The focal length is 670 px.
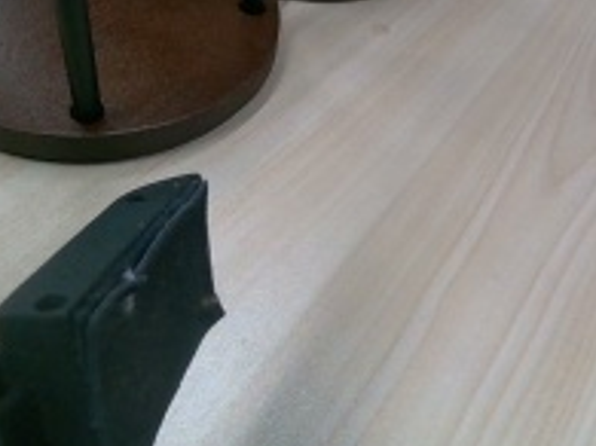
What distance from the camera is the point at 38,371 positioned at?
0.225ft

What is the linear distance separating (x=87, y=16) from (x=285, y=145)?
67mm

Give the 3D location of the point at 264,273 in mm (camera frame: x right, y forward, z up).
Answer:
(-8, 172, -12)

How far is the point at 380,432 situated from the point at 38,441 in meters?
0.10

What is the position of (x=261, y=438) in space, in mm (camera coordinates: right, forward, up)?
(-7, 150, -46)

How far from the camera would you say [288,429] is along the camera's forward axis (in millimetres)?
151

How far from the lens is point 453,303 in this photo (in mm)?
172

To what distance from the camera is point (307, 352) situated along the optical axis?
0.16 meters

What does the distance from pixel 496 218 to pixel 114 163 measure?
0.11 meters

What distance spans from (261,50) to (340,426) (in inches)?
4.38

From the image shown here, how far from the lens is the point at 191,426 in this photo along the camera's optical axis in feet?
0.49

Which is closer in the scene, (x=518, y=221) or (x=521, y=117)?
(x=518, y=221)

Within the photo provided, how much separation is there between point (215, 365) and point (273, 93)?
8.8 cm

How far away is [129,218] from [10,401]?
27mm

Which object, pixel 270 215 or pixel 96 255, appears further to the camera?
pixel 270 215

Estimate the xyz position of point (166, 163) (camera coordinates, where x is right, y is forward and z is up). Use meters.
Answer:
(-0.035, 0.188, 0.017)

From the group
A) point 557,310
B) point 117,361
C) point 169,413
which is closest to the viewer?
point 117,361

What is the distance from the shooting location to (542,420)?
157 millimetres

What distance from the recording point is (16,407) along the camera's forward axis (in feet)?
0.22

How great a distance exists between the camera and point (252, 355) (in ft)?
0.53

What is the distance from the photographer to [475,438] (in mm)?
153

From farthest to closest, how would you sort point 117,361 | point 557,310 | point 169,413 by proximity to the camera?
point 557,310 → point 169,413 → point 117,361

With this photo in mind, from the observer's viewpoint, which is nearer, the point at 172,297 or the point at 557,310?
the point at 172,297
